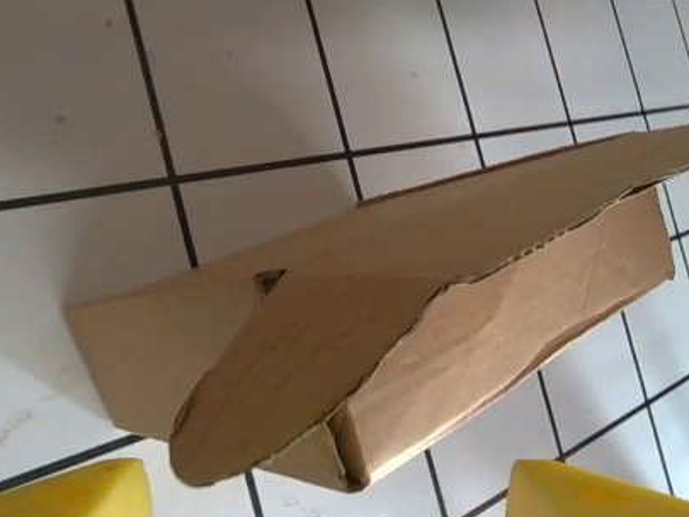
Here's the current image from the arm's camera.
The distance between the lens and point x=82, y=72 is 10.8 inches.
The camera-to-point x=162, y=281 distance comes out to 10.9 inches.
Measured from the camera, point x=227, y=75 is 12.4 inches away.
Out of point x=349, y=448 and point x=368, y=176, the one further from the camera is point x=368, y=176.
